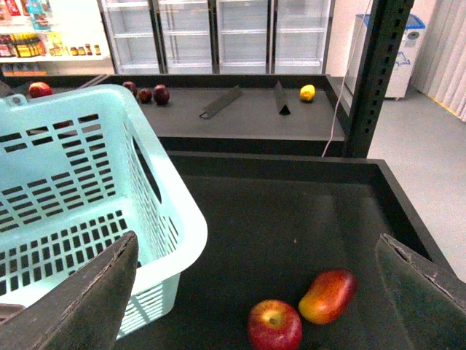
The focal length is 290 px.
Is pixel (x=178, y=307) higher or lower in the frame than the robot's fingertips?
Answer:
In the frame, pixel (x=178, y=307) appears lower than the robot's fingertips.
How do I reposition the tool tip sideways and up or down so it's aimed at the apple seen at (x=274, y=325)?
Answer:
Translate 5.0 centimetres right and 31.7 centimetres down.
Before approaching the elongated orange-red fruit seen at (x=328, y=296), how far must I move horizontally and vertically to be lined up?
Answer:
Roughly 14.3 centimetres right and 32.3 centimetres down.
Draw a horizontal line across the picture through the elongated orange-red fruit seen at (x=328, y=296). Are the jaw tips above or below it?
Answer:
In the picture, the jaw tips are above the elongated orange-red fruit seen at (x=328, y=296).
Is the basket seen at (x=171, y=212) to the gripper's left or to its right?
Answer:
For the basket seen at (x=171, y=212), it's left.
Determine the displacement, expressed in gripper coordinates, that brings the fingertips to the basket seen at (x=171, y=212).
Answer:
Move the gripper 6.4 centimetres left, 8.7 centimetres down and 13.4 centimetres forward.
